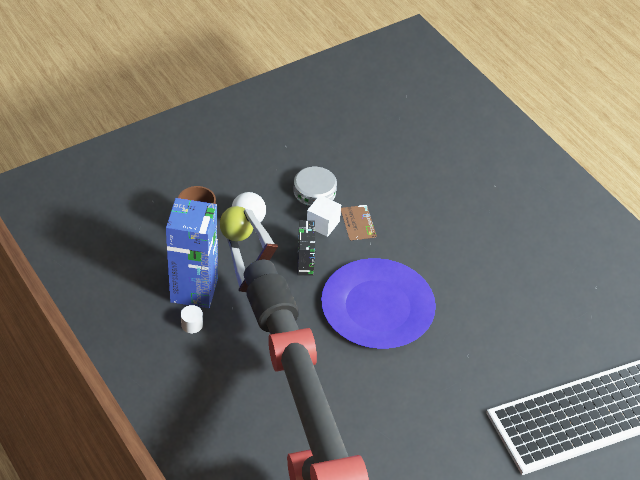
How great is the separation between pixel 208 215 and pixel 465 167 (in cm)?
64.4

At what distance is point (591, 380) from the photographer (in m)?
2.12

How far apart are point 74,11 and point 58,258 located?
5.675 ft

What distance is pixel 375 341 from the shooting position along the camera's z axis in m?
2.15

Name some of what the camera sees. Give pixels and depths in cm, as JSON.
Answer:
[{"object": "cylinder", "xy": [191, 319], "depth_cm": 213.6}, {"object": "can", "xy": [314, 185], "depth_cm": 236.4}]

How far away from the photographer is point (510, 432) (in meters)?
2.04

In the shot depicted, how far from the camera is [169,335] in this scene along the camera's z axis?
2.15 m

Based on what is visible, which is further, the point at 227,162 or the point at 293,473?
the point at 227,162

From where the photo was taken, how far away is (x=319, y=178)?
7.801 ft

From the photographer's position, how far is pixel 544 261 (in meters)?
2.31

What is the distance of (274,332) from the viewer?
2017 mm

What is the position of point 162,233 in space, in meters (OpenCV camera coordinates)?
(-0.302, -0.012, 2.307)

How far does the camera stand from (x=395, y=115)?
8.403 feet

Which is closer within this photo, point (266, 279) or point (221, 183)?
point (266, 279)

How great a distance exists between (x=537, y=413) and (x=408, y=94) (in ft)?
2.75

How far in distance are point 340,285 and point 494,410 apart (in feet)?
1.23

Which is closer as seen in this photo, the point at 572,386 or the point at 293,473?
the point at 293,473

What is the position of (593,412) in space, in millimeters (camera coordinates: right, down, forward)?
(471, 297, 2071)
